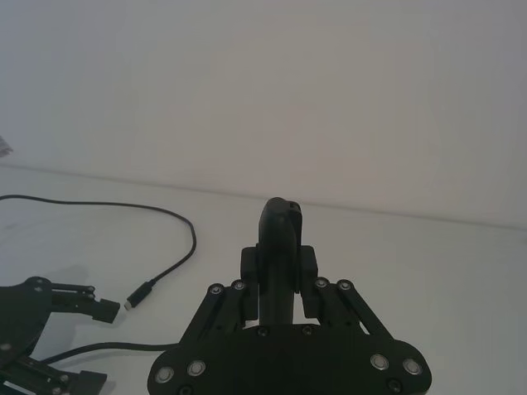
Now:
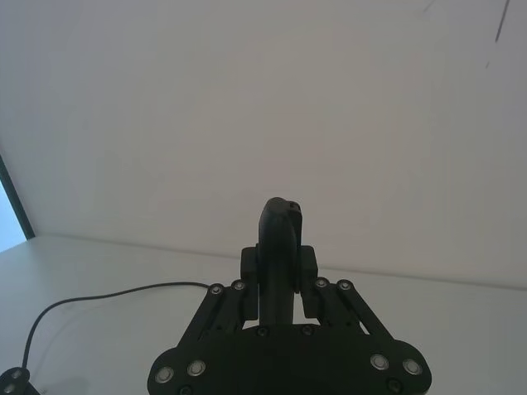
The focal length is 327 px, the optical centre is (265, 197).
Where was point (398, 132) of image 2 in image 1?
[374, 72]
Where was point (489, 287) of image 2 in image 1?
[428, 219]
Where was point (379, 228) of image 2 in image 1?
[343, 164]
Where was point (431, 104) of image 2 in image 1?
[406, 48]
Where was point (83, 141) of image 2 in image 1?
[25, 46]
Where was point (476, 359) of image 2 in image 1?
[422, 267]
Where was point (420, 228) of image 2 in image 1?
[379, 165]
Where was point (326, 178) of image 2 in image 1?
[301, 112]
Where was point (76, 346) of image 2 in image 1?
[33, 259]
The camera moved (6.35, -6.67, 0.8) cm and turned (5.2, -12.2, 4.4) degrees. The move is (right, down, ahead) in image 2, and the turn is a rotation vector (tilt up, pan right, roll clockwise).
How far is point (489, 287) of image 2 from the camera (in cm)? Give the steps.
Same point in image 1: (428, 219)
Lens distortion: small
Corrected for the turn = (428, 219) rotated by (-5.2, 12.2, -4.4) degrees = (532, 237)
Disparity in y = 237 - 287 = -50 px
Pixels from centre = 237 - 197 = 40 px
Depth = (focal length · move down - pixels from centre · move ahead) / disparity = (327 · (-6.67) - 40 · 0.8) / (-50) = (-2181.09 - 32) / (-50) = -2213.09 / (-50) = 44.3 cm
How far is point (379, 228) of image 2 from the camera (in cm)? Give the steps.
Same point in image 1: (343, 164)
Lens distortion: small
Corrected for the turn = (343, 164) rotated by (-5.2, 12.2, -4.4) degrees = (419, 183)
Disparity in y = 183 - 228 = -45 px
Pixels from centre = 183 - 197 = -14 px
Depth = (focal length · move down - pixels from centre · move ahead) / disparity = (327 · (-6.67) - (-14) · 0.8) / (-45) = (-2181.09 - (-11.2)) / (-45) = -2169.89 / (-45) = 48.2 cm
